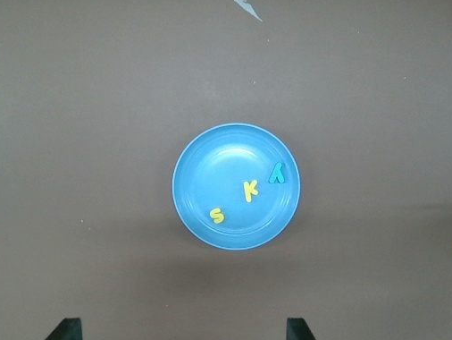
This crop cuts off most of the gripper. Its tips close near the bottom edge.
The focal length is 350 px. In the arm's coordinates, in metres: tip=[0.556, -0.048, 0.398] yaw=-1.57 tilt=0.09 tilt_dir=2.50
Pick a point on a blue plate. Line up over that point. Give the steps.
Blue plate: pixel (235, 176)
Spot straight below the gripper: (214, 193)
Gap right in the image ≈ 0.034 m
Gap up in the image ≈ 0.026 m
Image right, in the arm's axes = (cos(yaw), sin(yaw)) = (cos(-1.57), sin(-1.57)) = (0.001, -1.000)
Image up, in the arm's axes = (-sin(yaw), cos(yaw)) = (1.000, 0.001)
Move = gap right × image right + gap up × image up = 0.034 × (0.001, -1.000) + 0.026 × (1.000, 0.001) = (0.026, -0.034) m
New position = tip + move = (0.556, -0.048) + (0.026, -0.034) = (0.582, -0.082) m
Distance to move = √(0.026² + (-0.034)²) = 0.043 m
Lined up before moving (within 0.02 m)? 0.043 ≥ 0.02, so no
